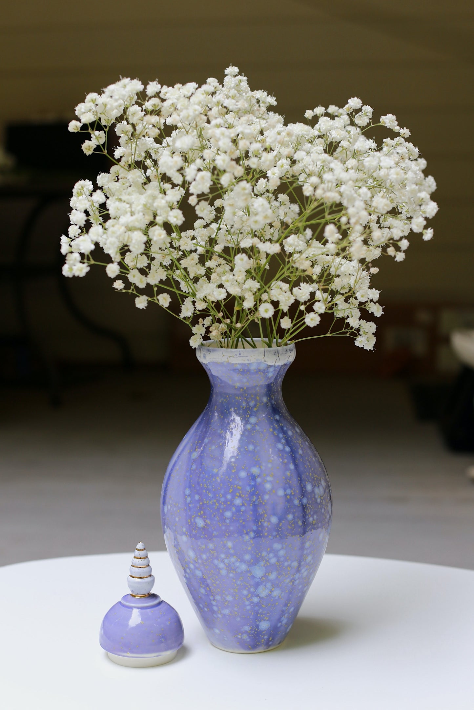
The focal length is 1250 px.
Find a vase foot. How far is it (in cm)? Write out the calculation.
Location: (246, 652)
Endpoints: (211, 644), (279, 647)
Apparent size = √((279 - 211)² + (647 - 644)²) = 68 px
Real size ≈ 5.6 cm
Depth = focal length × real size / apparent size = 1250 × 5.6 / 68 = 102.9 cm
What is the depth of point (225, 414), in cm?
101.2
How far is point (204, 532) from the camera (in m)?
0.982
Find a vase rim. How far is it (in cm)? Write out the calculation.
Location: (246, 353)
Endpoints: (196, 352), (294, 354)
Apparent size = √((294 - 196)² + (354 - 352)²) = 98 px
Real size ≈ 7.9 cm
Depth = focal length × real size / apparent size = 1250 × 7.9 / 98 = 100.8 cm
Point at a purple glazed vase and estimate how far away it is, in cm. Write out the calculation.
Location: (246, 503)
Endpoints: (244, 350), (246, 652)
Apparent size = √((246 - 244)² + (652 - 350)²) = 302 px
Real size ≈ 24.2 cm
Depth = focal length × real size / apparent size = 1250 × 24.2 / 302 = 100.2 cm
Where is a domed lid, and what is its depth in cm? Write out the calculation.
Location: (141, 618)
Endpoints: (141, 542), (143, 662)
Apparent size = √((143 - 141)² + (662 - 542)²) = 120 px
Real size ≈ 9.4 cm
Depth = focal length × real size / apparent size = 1250 × 9.4 / 120 = 97.9 cm
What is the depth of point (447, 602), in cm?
110.0
